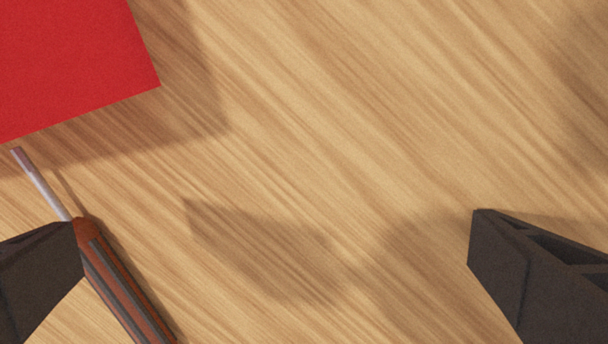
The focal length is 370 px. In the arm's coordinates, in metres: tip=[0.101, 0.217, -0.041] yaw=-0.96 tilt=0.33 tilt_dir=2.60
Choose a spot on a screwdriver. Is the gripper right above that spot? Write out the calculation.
Screwdriver: at (105, 269)
Where the gripper would land: (295, 207)
Error right in the image ≈ -0.077 m
Error up in the image ≈ -0.034 m
Image right, in the arm's axes = (cos(yaw), sin(yaw)) = (cos(-0.96), sin(-0.96)) = (0.574, -0.819)
Image up, in the arm's axes = (-sin(yaw), cos(yaw)) = (0.819, 0.574)
Move = error right * image right + error up * image up = -0.077 * (0.574, -0.819) + (-0.034) * (0.819, 0.574) = (-0.072, 0.044) m
Target = tip + move = (0.101, 0.217) + (-0.072, 0.044) = (0.029, 0.261) m
Distance to move = sqrt((-0.072)^2 + 0.044^2) = 0.084 m
Lined up (within 0.02 m)? 0.084 >= 0.02, so no
